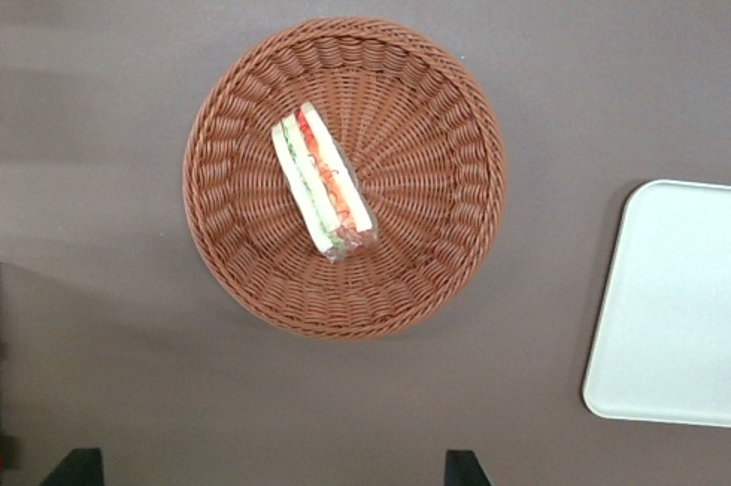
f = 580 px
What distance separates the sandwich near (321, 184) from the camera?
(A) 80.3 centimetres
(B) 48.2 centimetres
B
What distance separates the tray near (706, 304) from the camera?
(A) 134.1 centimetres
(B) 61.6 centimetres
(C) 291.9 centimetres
B
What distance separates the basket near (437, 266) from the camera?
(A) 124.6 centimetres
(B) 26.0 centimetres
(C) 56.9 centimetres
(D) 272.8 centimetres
C
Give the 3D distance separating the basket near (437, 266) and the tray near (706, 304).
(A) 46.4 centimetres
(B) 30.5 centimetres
B
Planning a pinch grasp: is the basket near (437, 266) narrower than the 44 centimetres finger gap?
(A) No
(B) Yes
B
